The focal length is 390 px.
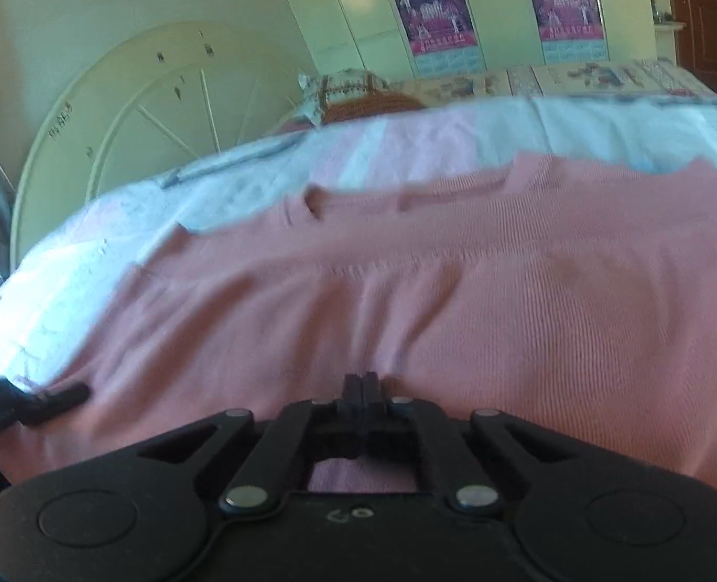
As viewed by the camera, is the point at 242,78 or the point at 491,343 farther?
the point at 242,78

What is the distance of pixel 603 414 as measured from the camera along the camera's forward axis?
10.9 centimetres

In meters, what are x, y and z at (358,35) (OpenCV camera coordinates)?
(-0.010, -1.499, 1.944)

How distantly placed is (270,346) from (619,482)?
0.504 ft

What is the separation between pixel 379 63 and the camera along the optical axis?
2037 mm

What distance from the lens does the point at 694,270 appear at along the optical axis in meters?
0.134

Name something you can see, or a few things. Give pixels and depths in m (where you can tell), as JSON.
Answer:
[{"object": "round cream headboard", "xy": [153, 110], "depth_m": 1.084}, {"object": "brown door", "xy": [714, 16]}]

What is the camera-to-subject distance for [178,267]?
295 mm

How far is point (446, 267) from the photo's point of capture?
17.8 centimetres

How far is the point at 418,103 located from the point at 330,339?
121.4 cm

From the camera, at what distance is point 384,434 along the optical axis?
97 mm

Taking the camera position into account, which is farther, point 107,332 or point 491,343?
point 107,332

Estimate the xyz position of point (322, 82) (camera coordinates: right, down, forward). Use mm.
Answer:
(-159, -889, 1494)

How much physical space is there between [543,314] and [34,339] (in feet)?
1.636

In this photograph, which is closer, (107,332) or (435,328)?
(435,328)

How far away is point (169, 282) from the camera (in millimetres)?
283

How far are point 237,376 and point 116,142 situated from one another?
3.806ft

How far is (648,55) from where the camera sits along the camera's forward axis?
146.1 cm
